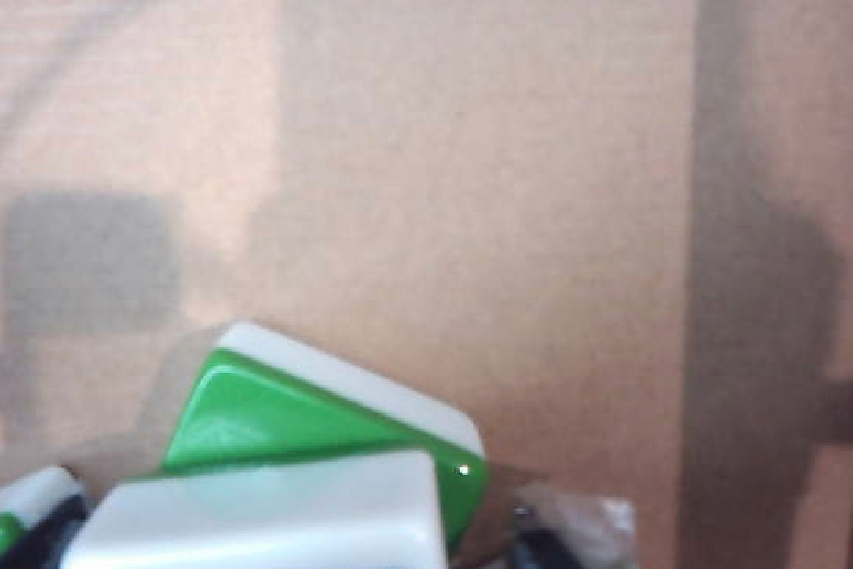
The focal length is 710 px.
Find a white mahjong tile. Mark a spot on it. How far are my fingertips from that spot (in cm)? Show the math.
Where the fingertips would meet: at (293, 525), depth ≈ 9.5 cm
White mahjong tile: at (259, 538), depth ≈ 7.8 cm
Forward = object depth − fingertip depth = 7.8 − 9.5 = -1.7 cm
Right of the fingertips ≈ -0.2 cm
Down from the fingertips ≈ -0.5 cm
Distance = √(forward² + right² + down²) = √((-1.7)² + (-0.2)² + (-0.5)²) = 1.8 cm
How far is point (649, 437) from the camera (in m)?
0.12
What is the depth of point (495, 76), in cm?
11.2
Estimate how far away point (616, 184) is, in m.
0.11
